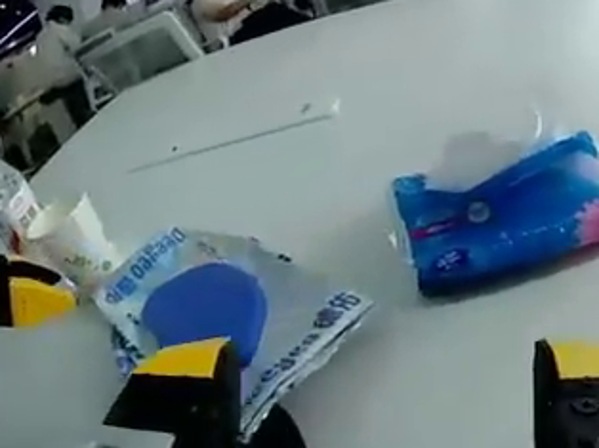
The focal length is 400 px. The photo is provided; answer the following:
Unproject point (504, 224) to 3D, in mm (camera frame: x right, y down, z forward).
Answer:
(118, 2, 212)

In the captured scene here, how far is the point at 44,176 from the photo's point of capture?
0.760m

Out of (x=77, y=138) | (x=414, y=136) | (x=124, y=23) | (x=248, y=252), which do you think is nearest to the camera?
(x=248, y=252)

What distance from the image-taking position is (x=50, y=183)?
69.3 cm

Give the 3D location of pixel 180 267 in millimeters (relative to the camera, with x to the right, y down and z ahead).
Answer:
(-95, 36, 309)

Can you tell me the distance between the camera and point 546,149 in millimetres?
200

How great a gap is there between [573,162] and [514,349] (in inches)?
4.65

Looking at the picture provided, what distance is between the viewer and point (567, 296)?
184mm

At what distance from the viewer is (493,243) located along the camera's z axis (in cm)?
20.5

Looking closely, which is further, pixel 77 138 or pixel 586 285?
pixel 77 138

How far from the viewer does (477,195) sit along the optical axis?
22.2cm

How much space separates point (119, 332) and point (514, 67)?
0.482 metres

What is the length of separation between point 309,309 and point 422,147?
7.62 inches

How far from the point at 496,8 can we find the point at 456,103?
392mm

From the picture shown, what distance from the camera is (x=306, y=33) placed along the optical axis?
841 mm

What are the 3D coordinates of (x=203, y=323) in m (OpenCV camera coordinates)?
(-0.061, 0.062, 0.240)

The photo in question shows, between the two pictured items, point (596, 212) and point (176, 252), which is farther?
point (176, 252)

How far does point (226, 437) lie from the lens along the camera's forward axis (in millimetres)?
82

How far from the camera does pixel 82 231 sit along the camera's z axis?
316 millimetres

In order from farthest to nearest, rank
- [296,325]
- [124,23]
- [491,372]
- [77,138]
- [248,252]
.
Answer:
[124,23] → [77,138] → [248,252] → [296,325] → [491,372]

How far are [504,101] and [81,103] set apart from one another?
3.645 m

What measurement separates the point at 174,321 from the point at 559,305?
0.232 metres

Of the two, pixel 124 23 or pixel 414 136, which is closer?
pixel 414 136
